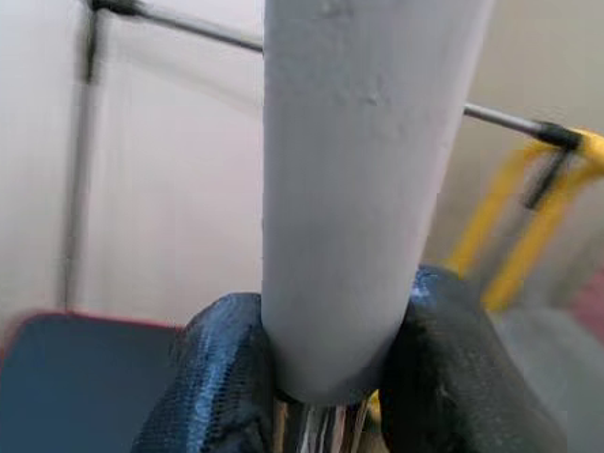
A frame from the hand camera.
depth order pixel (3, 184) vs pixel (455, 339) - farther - Pixel (3, 184).
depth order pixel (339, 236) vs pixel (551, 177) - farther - Pixel (551, 177).
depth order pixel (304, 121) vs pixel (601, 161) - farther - Pixel (601, 161).
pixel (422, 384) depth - 73mm.
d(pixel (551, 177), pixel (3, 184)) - 779mm.
